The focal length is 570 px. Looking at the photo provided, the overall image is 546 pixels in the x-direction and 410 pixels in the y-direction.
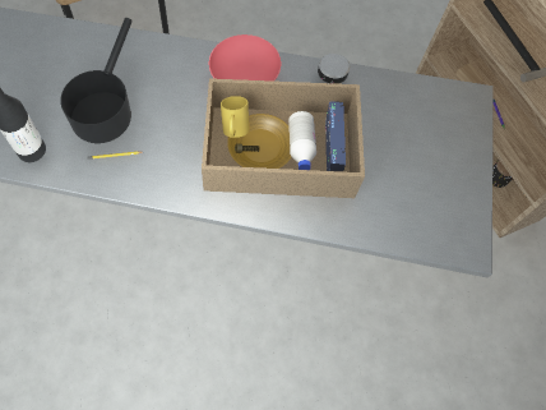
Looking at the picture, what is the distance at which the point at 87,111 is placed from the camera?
4.895 ft

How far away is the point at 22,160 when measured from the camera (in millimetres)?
1420

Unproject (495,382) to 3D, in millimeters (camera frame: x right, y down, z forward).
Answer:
(756, 601, 2058)

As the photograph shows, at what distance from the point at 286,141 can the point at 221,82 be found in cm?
22.8

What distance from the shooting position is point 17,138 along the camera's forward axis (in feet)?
4.310

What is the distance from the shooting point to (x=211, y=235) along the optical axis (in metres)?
2.198

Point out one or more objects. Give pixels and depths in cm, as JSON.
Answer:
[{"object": "plate", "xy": [268, 142], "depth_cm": 148.7}, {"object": "box", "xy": [336, 137], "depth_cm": 140.4}, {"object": "pot", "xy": [98, 100], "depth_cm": 150.9}, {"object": "bottle", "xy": [14, 123], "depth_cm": 126.3}]

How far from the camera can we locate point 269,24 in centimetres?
264.5

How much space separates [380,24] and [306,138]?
1.518 meters

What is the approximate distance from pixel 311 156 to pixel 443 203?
13.85 inches

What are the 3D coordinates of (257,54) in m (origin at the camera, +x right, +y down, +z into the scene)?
(-0.046, -0.431, 1.595)

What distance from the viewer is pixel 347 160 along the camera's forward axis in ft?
4.874

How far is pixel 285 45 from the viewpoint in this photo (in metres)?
2.601

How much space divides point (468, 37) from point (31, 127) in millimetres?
1700

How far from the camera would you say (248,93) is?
1465mm
